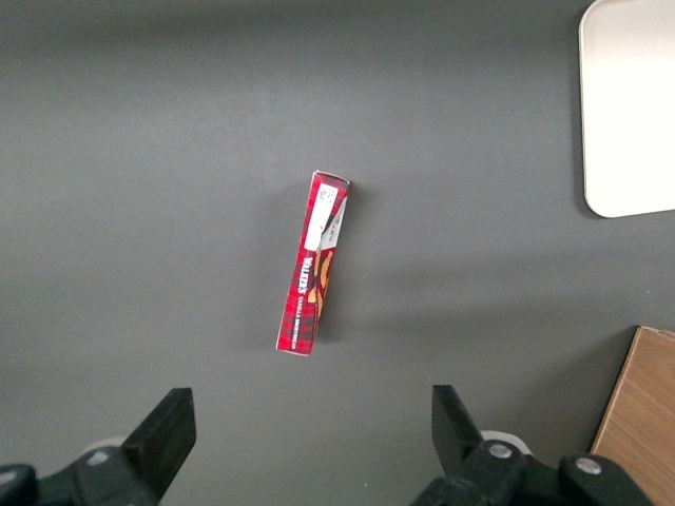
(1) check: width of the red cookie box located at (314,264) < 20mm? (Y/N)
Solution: N
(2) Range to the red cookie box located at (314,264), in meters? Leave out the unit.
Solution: 0.503
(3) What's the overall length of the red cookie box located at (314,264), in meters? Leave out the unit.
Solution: 0.226
